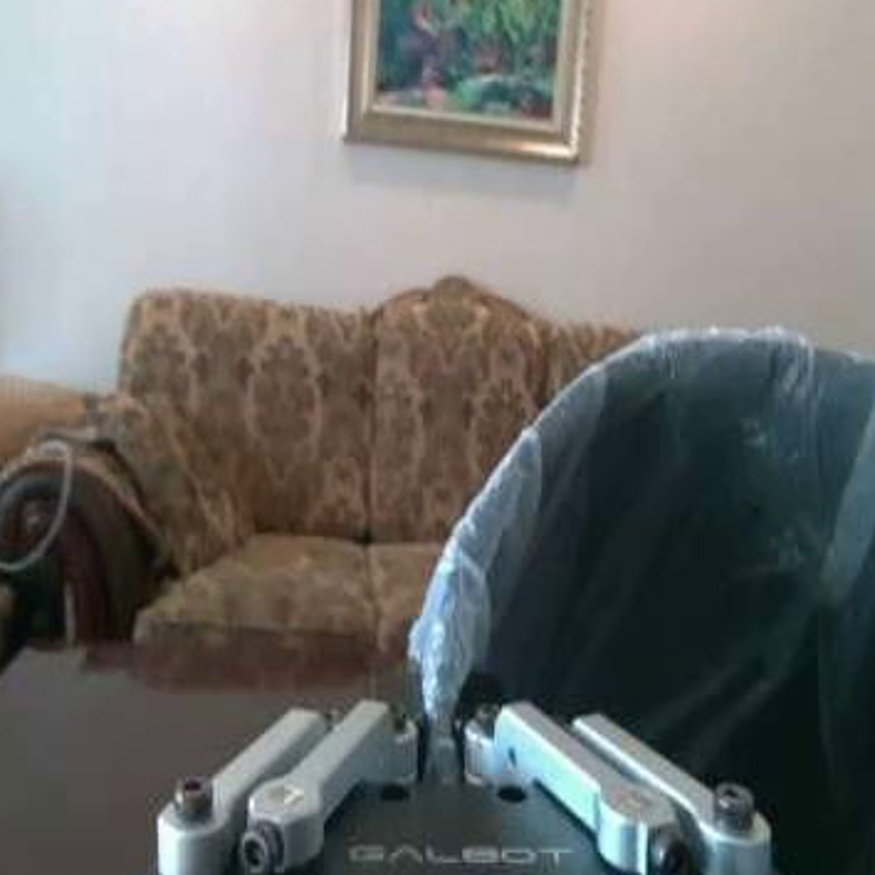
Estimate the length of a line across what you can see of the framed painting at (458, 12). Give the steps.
True size ≈ 78.7 cm
Opposite edges: (353, 6), (590, 20)
Size in the image = √((590 - 353)² + (20 - 6)²) = 237 px
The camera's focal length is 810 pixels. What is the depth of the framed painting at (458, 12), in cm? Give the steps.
Depth = focal length · true size / size in the image = 810 · 78.7 / 237 = 269.0 cm
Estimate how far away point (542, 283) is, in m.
2.753
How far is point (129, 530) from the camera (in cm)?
181.5
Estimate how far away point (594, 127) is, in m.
2.735
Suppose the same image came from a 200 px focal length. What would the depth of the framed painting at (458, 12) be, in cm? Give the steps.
Depth = focal length · true size / size in the image = 200 · 78.7 / 237 = 66.4 cm
